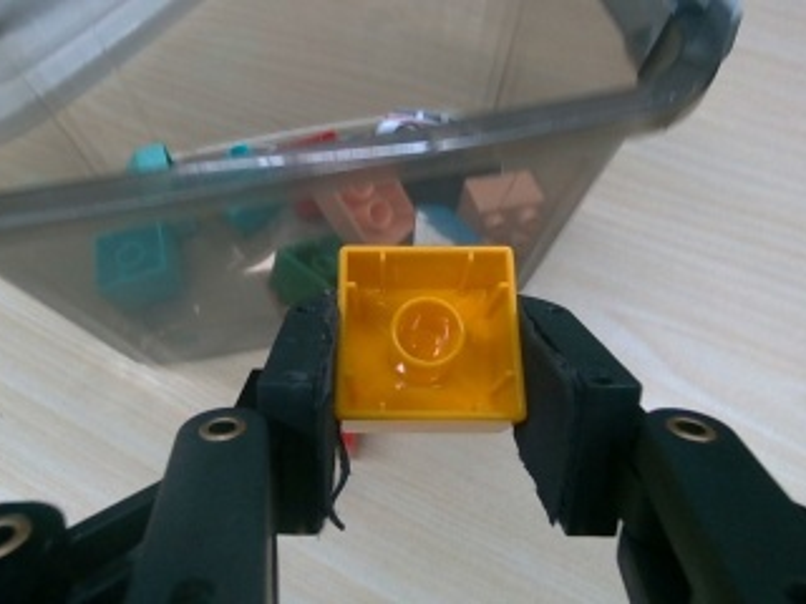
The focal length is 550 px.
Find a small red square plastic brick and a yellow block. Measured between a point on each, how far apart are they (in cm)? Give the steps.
Small red square plastic brick: pixel (368, 210), depth ≈ 15.9 cm
Yellow block: pixel (426, 303), depth ≈ 9.4 cm
Difference in the image plane ≈ 2.9 cm
Depth difference = 15.9 − 9.4 = 6.5 cm
Total distance = √(difference in the image plane² + depth difference²) = √(2.9² + 6.5²) = 7.1 cm
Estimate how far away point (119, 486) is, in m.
0.219
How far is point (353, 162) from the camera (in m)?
0.128
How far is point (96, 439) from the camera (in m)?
0.228
